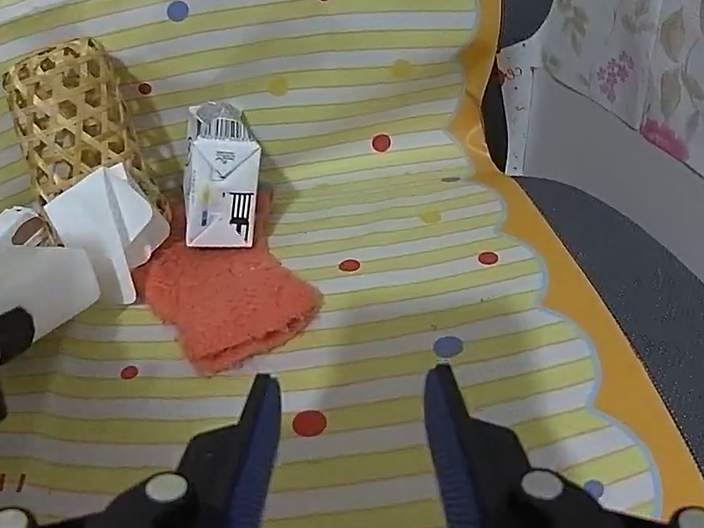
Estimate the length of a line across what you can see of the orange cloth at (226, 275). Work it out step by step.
True span ~ 7.5 cm
Edge pixels: (156, 314), (269, 252)
Apparent span = sqrt((269 - 156)**2 + (314 - 252)**2) = 129 px
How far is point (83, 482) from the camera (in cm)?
19.5
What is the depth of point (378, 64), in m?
0.36
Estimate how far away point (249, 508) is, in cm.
7.9
